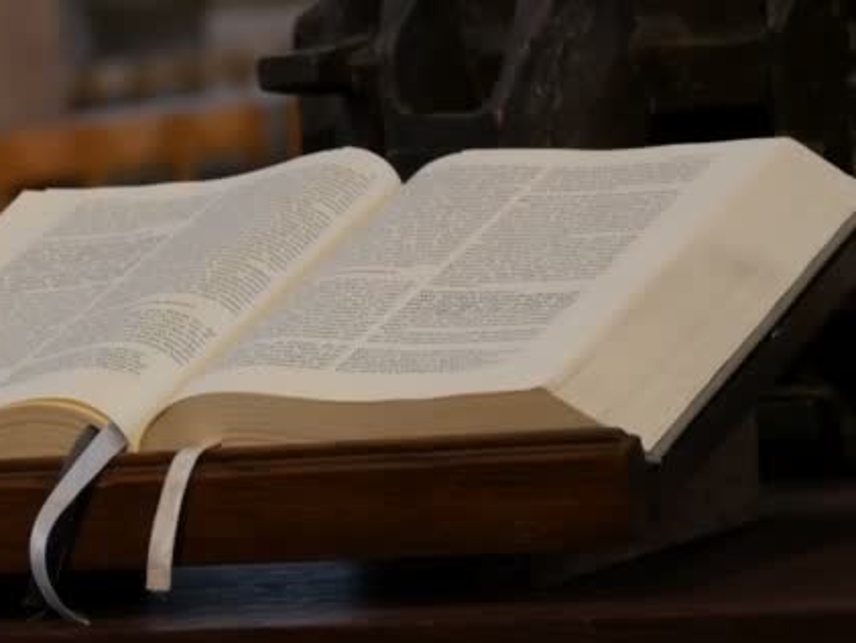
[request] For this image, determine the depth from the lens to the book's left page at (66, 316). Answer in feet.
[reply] 5.6
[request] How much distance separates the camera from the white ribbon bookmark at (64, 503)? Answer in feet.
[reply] 5.0
